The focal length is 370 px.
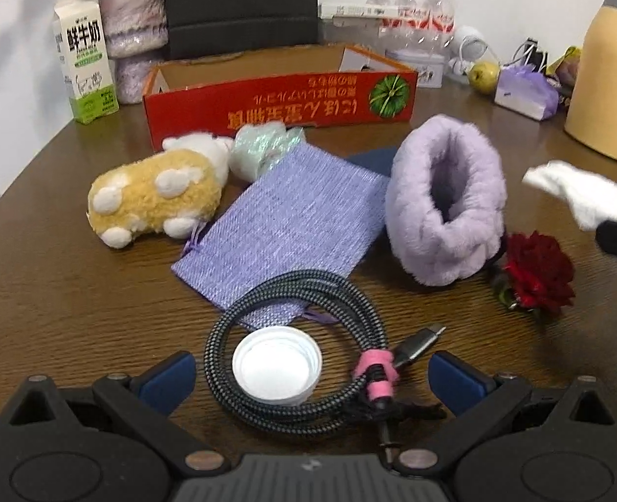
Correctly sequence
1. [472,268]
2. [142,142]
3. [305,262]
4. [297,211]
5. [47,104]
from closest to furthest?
[472,268]
[305,262]
[297,211]
[142,142]
[47,104]

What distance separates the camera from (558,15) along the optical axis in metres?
0.637

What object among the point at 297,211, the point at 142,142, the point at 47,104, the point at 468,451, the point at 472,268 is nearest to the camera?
the point at 468,451

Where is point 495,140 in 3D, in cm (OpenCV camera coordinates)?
(24.4, -14.7, 42.0)

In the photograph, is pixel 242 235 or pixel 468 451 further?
pixel 242 235

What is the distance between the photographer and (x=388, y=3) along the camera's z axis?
0.602 metres

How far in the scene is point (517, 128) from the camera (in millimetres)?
472

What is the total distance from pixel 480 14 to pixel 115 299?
0.889 meters

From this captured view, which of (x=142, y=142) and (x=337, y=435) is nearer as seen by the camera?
(x=337, y=435)

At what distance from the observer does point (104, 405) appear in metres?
0.077

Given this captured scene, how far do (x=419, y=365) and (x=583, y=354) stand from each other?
0.111 metres

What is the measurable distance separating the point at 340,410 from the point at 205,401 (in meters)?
0.065

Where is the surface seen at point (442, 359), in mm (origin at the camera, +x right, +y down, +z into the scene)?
(49, 40, 123)

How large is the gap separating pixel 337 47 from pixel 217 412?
59.9 cm

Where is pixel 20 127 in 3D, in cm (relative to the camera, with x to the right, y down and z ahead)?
(-66.8, -29.3, 61.7)

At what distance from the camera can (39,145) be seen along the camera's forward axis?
0.658m

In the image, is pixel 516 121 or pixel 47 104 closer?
pixel 516 121

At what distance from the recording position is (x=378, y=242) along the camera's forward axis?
0.814 feet

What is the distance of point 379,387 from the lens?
14.3cm

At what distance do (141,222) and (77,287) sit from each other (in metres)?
0.066

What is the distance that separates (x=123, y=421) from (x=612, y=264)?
1.129ft

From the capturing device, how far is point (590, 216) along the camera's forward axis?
141 millimetres

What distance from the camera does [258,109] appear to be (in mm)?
379
